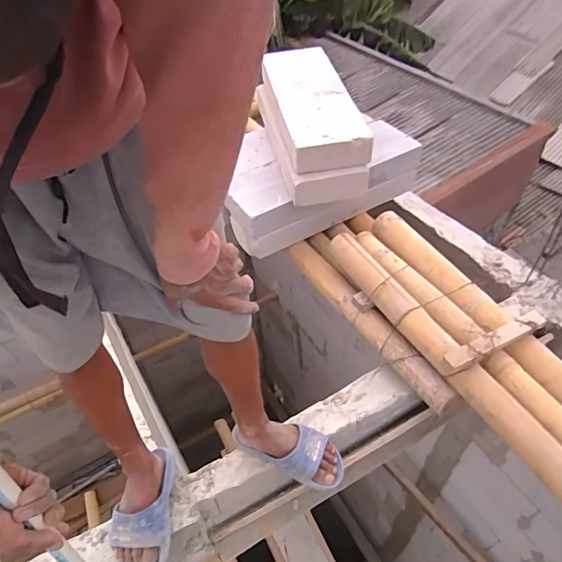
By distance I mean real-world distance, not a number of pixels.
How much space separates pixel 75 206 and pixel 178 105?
0.235m

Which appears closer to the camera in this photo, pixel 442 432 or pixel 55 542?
pixel 55 542

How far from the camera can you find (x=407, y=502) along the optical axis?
2.282 m

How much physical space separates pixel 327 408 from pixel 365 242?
17.60 inches

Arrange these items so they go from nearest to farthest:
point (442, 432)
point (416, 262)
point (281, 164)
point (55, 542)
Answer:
point (55, 542)
point (416, 262)
point (281, 164)
point (442, 432)

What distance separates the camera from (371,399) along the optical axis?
1021mm

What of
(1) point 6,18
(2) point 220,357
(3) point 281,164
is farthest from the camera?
(3) point 281,164

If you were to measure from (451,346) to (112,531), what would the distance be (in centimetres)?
79.6

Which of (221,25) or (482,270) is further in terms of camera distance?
(482,270)

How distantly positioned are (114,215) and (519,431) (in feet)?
2.666

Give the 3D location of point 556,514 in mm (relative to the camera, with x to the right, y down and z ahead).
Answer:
(928, 792, 1358)

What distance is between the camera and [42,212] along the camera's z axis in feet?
1.600

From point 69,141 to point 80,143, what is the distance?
0.43 inches

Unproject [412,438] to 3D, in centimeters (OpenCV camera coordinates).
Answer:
(33.6, 40.9, 105.8)

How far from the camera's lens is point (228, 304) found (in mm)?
607

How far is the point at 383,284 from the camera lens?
1050 millimetres

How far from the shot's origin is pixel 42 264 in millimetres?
519

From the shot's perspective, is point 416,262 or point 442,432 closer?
point 416,262

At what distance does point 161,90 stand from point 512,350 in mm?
930

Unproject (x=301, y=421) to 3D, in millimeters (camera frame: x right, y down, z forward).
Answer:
(49, 338, 976)

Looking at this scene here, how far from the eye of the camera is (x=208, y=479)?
87.8cm

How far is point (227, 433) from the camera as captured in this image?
85.47 inches

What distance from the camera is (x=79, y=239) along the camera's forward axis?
0.533m
